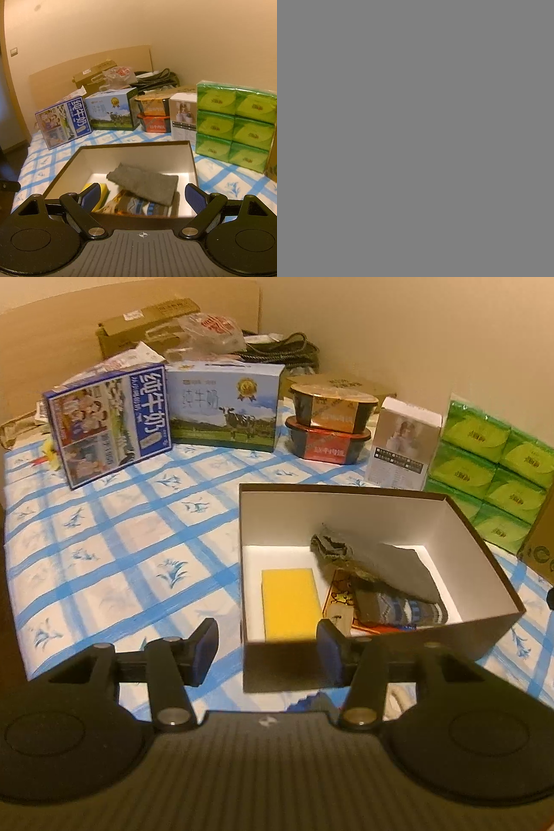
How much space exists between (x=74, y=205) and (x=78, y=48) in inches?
67.74

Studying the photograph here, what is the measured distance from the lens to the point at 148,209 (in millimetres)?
352

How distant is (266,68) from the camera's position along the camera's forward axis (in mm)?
631

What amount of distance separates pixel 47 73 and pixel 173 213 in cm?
159.3

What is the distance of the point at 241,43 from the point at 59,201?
1138mm

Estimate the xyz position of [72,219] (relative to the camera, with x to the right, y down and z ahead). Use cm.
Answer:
(-3.4, 4.0, 6.7)

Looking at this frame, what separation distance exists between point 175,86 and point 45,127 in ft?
3.67

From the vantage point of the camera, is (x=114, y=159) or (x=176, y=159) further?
(x=114, y=159)

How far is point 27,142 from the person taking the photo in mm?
2395

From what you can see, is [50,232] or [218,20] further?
[218,20]

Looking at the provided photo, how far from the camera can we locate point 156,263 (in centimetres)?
3.9

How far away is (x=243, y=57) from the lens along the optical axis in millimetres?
755

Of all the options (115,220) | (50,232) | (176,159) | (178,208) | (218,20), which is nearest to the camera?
(50,232)

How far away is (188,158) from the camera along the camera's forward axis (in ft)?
1.45

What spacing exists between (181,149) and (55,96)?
1.41 m

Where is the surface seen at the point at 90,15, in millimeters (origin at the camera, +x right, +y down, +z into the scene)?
(-519, -1324, 1280)

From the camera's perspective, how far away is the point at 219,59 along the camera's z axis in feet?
3.07

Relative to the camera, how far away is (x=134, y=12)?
1431 mm

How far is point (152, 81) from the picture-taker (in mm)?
1300

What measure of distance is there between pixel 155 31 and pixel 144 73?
1.650 feet

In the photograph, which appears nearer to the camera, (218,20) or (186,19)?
(218,20)

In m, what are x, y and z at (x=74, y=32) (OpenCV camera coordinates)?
(-0.670, -1.111, 1.285)

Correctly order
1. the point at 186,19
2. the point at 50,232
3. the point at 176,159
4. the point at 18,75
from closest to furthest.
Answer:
the point at 50,232 → the point at 176,159 → the point at 186,19 → the point at 18,75
